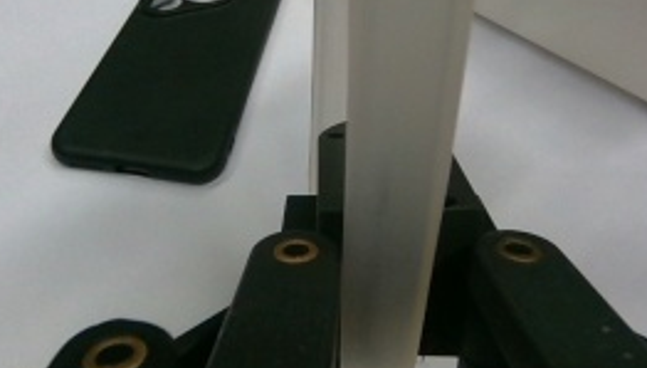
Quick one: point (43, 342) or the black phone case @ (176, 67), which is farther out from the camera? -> the black phone case @ (176, 67)
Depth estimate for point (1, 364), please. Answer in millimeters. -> 184mm
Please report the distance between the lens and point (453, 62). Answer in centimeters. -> 5.8cm
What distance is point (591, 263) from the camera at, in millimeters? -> 221mm
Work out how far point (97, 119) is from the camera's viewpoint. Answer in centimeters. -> 24.0cm
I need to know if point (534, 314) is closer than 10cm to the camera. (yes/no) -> yes
